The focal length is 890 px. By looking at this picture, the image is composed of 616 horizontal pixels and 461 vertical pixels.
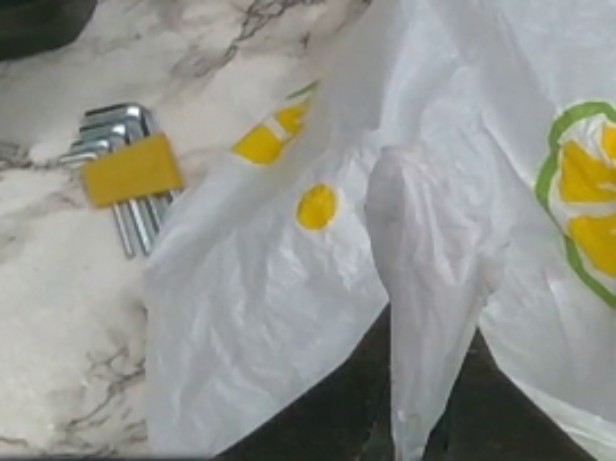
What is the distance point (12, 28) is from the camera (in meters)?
0.276

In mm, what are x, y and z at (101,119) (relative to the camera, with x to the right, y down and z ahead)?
(-78, -43, 362)

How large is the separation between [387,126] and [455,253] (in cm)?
13.0

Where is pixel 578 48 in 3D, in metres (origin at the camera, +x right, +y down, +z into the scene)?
(0.070, -0.047, 0.222)

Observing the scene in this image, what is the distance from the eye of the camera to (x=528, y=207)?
219 millimetres

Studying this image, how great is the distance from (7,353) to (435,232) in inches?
10.62

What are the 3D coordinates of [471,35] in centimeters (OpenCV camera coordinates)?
(4.4, -5.3, 23.5)

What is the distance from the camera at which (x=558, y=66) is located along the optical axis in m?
0.220

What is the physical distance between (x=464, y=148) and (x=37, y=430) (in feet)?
0.649

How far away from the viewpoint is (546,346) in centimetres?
21.1

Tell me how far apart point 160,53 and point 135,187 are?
0.191 ft

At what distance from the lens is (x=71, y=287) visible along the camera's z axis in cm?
35.1

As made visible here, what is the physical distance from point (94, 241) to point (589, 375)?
0.213 metres

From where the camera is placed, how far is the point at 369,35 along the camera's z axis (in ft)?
0.834

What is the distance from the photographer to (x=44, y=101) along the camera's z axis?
14.34 inches

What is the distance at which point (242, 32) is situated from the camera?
0.382 m

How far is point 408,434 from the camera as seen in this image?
90mm
